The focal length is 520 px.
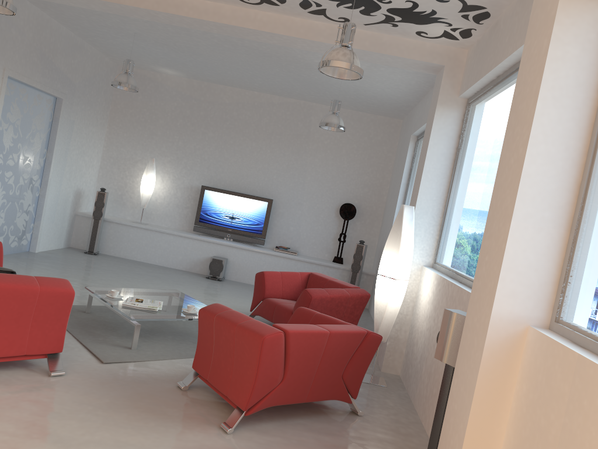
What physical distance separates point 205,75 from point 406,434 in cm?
723

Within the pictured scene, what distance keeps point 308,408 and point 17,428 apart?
2074 millimetres

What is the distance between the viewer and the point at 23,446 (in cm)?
281

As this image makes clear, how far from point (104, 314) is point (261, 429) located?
273 cm

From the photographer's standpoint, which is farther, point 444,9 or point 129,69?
point 129,69

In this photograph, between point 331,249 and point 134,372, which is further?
point 331,249

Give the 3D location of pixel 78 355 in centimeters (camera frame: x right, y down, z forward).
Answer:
(-182, 108, 427)

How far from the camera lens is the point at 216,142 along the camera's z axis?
9851mm

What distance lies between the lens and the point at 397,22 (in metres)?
5.04

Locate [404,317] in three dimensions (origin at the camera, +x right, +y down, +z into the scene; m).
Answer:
(1.12, 0.99, 5.51)

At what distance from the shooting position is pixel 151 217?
9.95m

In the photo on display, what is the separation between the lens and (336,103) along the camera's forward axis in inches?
284

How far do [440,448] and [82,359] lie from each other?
9.35ft

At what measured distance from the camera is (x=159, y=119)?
9885 millimetres

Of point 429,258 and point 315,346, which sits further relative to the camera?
point 429,258

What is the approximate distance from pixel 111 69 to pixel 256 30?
17.0ft

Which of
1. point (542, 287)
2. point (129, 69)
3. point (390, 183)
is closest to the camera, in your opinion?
point (542, 287)

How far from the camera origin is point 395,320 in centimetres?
552

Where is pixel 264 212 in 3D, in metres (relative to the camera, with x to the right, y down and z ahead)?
(-0.64, -0.22, 9.61)

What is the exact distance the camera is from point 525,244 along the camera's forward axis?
105 inches

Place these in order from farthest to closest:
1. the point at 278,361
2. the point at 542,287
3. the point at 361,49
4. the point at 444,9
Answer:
the point at 361,49 > the point at 444,9 > the point at 278,361 > the point at 542,287

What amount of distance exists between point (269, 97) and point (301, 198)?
200cm

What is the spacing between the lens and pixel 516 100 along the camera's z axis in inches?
117
